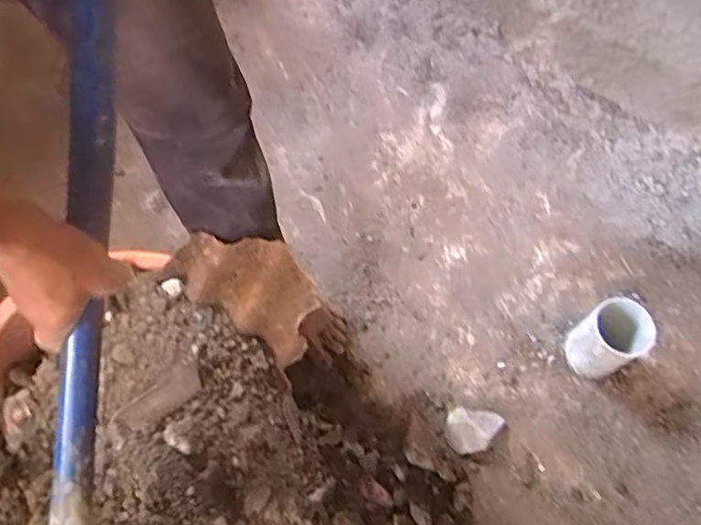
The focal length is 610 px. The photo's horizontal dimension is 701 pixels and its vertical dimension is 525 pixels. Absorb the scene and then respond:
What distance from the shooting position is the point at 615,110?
1.14 meters

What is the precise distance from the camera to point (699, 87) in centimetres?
101.2

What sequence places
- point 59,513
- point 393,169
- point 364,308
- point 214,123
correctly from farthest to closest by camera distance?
point 393,169
point 364,308
point 214,123
point 59,513

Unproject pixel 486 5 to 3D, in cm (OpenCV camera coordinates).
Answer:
(25.9, -49.1, 116.3)

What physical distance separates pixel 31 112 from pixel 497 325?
100.4cm

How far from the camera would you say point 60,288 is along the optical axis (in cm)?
44.2

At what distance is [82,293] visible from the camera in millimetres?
458

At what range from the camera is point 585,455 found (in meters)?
0.90

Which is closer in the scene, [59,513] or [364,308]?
[59,513]

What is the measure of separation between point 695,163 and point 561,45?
1.041 ft

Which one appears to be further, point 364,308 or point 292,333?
point 364,308

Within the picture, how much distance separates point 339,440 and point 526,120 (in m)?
0.70

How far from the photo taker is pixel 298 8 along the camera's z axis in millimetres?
1321

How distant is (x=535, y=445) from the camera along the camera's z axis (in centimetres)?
91.0

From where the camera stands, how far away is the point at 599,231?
1062mm

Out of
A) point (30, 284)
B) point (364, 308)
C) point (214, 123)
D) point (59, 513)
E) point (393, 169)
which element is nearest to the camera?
point (30, 284)

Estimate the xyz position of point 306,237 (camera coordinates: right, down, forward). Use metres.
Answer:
(-0.079, -0.045, 1.087)

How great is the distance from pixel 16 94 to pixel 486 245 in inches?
38.78

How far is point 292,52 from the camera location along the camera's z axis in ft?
4.19

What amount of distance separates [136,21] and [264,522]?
61.2 centimetres

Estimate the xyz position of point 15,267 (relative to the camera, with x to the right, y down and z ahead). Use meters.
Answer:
(-0.232, 0.003, 0.422)

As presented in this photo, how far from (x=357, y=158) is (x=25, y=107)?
68.6 cm

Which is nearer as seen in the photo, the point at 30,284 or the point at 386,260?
the point at 30,284
